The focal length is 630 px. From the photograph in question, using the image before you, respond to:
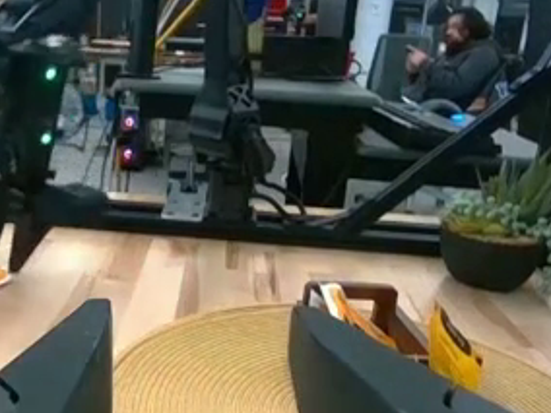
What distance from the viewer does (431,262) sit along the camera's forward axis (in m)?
0.753

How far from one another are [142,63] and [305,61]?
13.17 inches

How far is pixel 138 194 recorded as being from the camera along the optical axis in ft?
2.668

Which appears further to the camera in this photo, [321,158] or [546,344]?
[321,158]

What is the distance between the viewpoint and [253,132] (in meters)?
0.744

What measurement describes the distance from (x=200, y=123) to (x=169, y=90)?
31.1 cm

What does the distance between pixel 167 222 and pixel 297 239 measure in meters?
0.156

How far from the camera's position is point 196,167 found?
77.2 cm

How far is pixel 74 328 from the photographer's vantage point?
0.088 metres

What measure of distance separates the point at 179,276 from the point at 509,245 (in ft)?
1.104

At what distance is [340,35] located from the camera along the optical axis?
1232 millimetres

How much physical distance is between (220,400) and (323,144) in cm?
70.0

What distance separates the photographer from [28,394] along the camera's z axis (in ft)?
0.218

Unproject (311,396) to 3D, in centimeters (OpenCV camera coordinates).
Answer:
(0.5, 2.9, 9.7)

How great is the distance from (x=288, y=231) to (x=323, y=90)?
0.435 m

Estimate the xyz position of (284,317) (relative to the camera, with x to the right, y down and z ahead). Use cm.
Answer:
(0.5, 10.0, 58.0)

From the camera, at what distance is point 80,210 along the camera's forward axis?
73.2cm

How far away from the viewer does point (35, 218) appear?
571 mm

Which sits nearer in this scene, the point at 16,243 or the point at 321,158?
the point at 16,243

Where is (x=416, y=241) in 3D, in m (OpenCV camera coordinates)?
(0.159, 0.041, 0.779)
